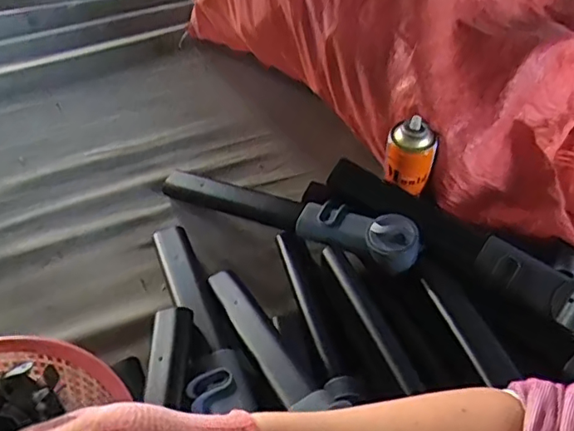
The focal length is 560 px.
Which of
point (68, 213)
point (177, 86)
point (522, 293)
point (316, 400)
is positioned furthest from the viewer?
point (177, 86)

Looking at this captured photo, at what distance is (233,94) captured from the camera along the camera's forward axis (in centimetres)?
108.4

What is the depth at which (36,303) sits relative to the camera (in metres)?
0.754

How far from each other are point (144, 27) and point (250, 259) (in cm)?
63.9

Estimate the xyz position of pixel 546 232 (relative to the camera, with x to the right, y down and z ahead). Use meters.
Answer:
(0.340, 0.022, 0.728)

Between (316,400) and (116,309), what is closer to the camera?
(316,400)

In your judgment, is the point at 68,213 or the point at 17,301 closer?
the point at 17,301

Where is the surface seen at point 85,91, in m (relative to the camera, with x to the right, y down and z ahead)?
(-0.381, -0.234, 1.067)

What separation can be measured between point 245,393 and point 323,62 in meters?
0.499

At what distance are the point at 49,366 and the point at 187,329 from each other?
153 mm

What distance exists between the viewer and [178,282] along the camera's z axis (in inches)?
28.85

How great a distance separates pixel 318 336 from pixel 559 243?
1.105 feet

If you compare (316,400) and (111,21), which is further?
(111,21)

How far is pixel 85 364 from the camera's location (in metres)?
0.596

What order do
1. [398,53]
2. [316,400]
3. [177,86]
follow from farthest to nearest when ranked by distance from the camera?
[177,86] > [398,53] > [316,400]

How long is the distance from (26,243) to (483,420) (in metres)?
0.705

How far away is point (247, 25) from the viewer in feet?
3.177

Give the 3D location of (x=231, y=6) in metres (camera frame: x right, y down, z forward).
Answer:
(-0.097, -0.364, 0.975)

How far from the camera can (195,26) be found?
1.134m

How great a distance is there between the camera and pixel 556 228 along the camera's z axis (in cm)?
72.0

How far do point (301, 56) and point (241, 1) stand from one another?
0.527 feet

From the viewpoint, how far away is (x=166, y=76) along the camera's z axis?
3.645 feet

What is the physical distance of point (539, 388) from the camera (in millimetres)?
324
